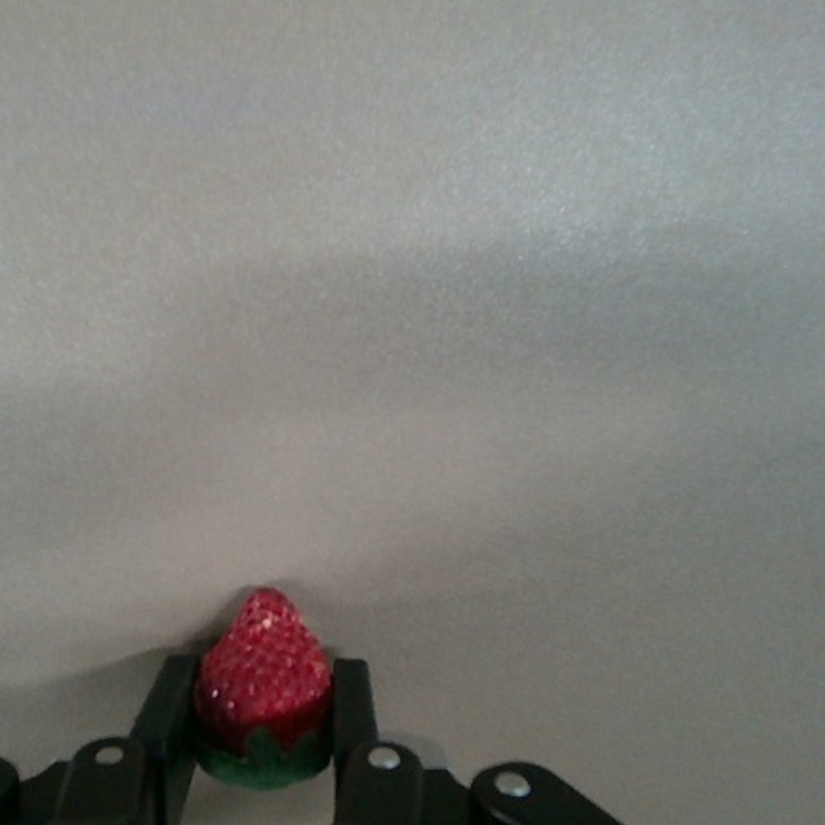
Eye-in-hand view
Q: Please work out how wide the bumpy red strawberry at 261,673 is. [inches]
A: 1.1 in, roughly.
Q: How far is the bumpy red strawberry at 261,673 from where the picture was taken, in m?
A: 0.144 m from the camera.
